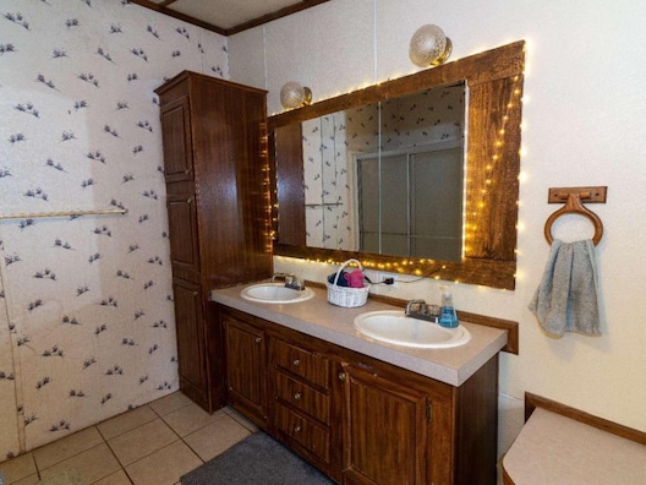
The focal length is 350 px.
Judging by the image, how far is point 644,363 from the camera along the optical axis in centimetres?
126

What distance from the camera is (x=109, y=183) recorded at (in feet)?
7.24

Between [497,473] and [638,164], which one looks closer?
[638,164]

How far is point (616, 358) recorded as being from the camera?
131 cm

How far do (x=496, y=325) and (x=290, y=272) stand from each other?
1.40 m

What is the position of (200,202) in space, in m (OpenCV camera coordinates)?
(-0.78, -0.25, 2.18)

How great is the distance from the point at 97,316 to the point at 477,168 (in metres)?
2.39

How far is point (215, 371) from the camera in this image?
2.32 metres

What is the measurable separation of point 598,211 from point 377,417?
1181 mm

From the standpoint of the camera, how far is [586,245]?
4.24 feet

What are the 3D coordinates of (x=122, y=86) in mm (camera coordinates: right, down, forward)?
(-1314, -1024, 2231)

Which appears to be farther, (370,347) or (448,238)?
(448,238)

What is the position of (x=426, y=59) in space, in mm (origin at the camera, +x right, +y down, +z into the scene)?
(476, -846, 1591)

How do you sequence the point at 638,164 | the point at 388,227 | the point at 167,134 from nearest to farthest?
1. the point at 638,164
2. the point at 388,227
3. the point at 167,134

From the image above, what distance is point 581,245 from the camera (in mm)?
1301

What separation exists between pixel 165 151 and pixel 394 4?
1709 millimetres

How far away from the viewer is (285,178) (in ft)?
8.06

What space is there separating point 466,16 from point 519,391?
1.69 metres

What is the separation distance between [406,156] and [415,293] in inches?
28.4

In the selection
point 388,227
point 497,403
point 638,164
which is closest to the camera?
point 638,164

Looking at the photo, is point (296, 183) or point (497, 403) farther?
point (296, 183)

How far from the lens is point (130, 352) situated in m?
2.38

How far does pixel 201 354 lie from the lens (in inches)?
91.2
